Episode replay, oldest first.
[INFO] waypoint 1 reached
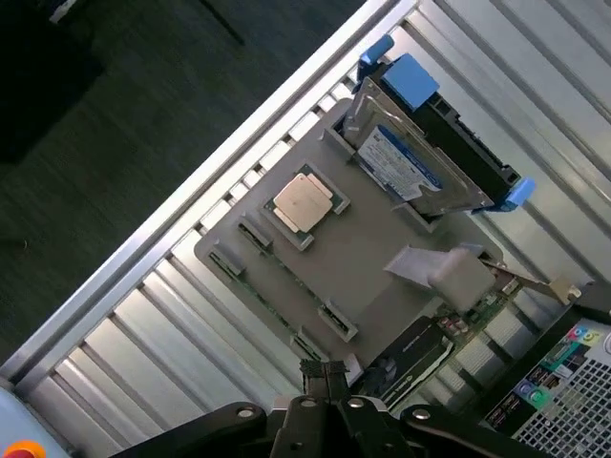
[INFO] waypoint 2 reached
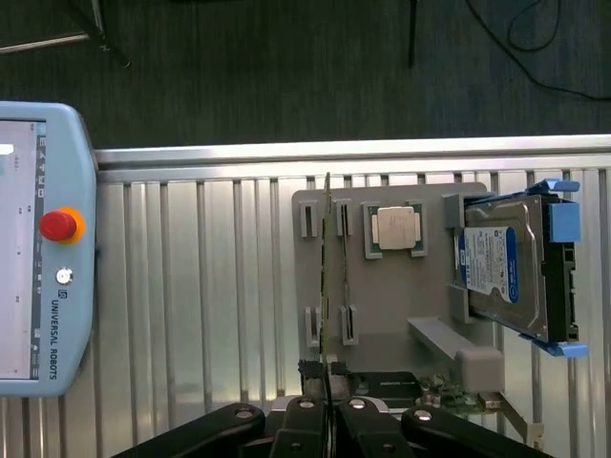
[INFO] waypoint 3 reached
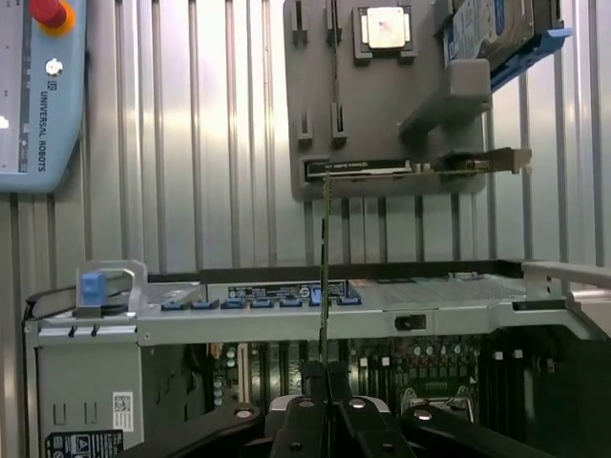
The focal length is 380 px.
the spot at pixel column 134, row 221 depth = 16 inches
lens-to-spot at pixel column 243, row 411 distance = 4 inches
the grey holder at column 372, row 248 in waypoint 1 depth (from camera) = 14 inches
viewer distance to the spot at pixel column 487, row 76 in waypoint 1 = 14 inches
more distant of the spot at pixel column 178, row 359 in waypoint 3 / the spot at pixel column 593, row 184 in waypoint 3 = the spot at pixel column 593, row 184 in waypoint 3
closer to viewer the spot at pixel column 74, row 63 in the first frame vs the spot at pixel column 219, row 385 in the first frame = the spot at pixel column 219, row 385 in the first frame
